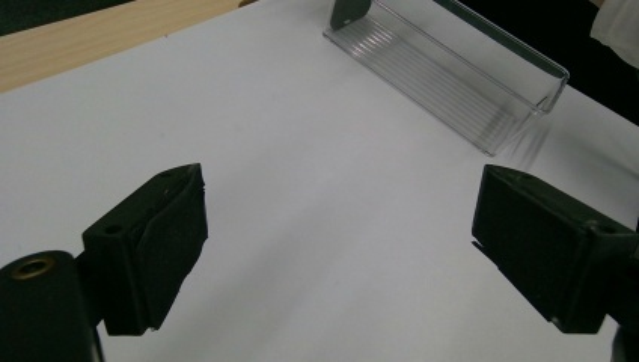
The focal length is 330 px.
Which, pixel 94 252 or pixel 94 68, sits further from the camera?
pixel 94 68

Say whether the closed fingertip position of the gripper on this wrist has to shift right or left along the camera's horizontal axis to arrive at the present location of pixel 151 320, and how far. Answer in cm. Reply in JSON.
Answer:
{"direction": "left", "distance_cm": 4.5}

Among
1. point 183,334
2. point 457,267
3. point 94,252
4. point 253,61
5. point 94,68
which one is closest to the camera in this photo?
point 94,252

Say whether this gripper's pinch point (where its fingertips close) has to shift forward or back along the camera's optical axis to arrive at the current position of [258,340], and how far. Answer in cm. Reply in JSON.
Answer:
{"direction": "forward", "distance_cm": 9.6}

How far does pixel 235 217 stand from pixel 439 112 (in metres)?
0.258

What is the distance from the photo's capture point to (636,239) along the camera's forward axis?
62 mm

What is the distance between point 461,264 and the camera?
0.274m

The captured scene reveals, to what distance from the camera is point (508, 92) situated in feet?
0.977

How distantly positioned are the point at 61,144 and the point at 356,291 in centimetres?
25.3

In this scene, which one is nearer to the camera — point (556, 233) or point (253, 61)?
point (556, 233)

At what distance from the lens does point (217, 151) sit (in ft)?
0.917

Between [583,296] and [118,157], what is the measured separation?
0.287 meters

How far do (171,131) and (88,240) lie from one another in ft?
0.790

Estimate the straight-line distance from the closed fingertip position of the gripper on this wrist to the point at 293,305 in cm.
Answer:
14.1

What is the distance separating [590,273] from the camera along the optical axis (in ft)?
0.210

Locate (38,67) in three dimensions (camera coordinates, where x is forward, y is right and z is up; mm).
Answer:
(309, -267, 108)

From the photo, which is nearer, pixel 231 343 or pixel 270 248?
pixel 231 343

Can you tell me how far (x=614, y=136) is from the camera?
1.415ft

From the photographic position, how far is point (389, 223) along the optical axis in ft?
0.917

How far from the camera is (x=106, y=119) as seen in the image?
10.69 inches

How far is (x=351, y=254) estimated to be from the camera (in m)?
0.256

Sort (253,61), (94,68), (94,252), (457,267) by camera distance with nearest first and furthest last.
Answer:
(94,252) → (457,267) → (94,68) → (253,61)

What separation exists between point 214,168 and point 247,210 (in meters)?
0.048

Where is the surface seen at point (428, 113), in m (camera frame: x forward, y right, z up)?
(0.370, 0.126, 0.075)

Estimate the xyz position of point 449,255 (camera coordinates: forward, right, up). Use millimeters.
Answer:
(276, 112, -64)

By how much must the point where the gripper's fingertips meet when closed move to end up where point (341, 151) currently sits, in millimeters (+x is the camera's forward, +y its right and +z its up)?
(198, 12, 34)

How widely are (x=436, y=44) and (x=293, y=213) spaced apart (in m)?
0.219
